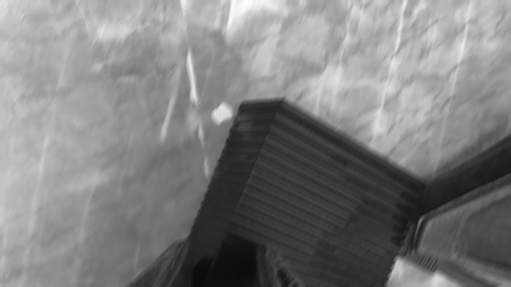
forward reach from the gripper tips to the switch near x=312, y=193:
0.019 metres.
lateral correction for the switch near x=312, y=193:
Right.
